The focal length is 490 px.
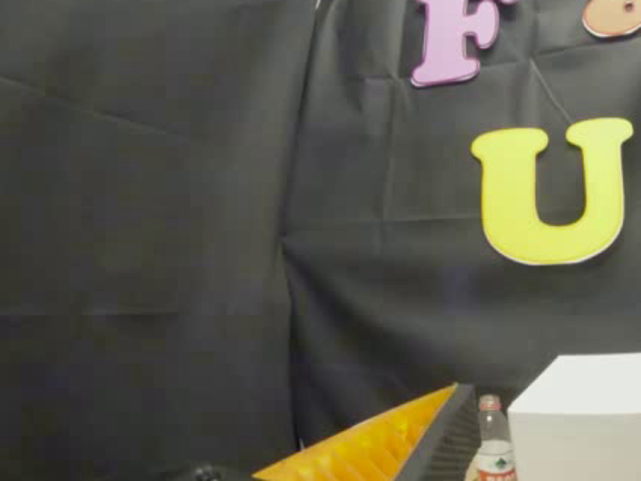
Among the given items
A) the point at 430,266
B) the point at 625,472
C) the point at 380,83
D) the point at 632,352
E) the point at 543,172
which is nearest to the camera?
the point at 625,472

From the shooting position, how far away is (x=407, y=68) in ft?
3.935

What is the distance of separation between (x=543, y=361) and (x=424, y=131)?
0.660 meters

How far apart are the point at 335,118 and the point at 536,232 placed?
25.36 inches

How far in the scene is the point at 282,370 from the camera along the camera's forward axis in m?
1.210

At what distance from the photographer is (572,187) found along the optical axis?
0.880 metres

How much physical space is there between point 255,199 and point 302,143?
0.746 feet

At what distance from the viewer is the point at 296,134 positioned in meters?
1.332

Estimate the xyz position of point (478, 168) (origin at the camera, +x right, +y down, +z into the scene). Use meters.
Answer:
(0.350, -0.183, 1.018)

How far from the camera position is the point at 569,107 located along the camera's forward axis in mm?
912

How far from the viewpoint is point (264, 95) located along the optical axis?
4.116 ft

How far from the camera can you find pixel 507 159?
97.6cm

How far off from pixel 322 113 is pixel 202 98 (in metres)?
0.352

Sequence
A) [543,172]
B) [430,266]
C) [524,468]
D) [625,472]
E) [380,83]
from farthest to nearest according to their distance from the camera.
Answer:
1. [380,83]
2. [430,266]
3. [543,172]
4. [524,468]
5. [625,472]

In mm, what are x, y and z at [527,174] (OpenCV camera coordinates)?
(435, -159, 942)

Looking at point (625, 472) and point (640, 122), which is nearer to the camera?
point (625, 472)

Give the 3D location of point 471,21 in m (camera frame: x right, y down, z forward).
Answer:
(0.354, -0.653, 1.110)

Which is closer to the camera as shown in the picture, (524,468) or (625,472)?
(625,472)

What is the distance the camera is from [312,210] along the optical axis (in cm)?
124.8

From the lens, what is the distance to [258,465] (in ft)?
3.564

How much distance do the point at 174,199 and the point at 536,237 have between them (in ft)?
2.596

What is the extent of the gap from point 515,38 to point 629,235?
64.3cm

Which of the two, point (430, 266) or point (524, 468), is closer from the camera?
point (524, 468)
